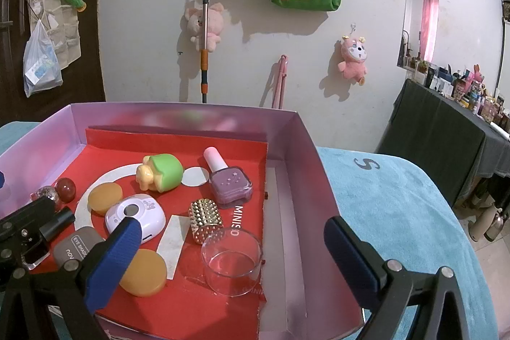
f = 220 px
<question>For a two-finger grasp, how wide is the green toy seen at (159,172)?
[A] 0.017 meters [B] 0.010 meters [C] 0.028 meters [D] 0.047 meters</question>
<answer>D</answer>
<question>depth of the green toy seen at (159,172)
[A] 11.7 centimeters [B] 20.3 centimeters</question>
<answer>B</answer>
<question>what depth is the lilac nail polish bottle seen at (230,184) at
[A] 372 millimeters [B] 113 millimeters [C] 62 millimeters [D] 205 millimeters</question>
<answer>D</answer>
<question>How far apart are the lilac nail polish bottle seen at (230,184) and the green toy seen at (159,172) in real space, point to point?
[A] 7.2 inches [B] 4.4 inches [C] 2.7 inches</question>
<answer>C</answer>
